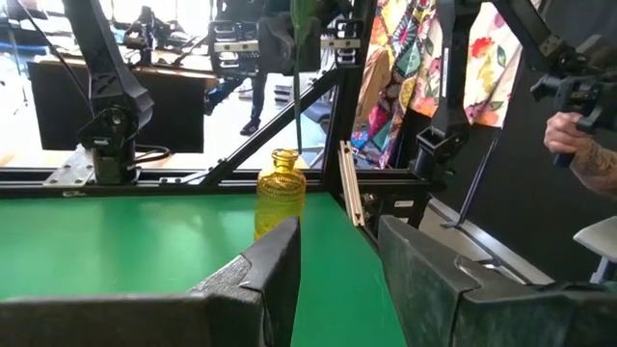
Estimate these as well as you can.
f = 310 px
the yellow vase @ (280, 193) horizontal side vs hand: left
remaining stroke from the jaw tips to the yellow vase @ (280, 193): 0.27 metres
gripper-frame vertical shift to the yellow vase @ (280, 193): 0.10 metres down
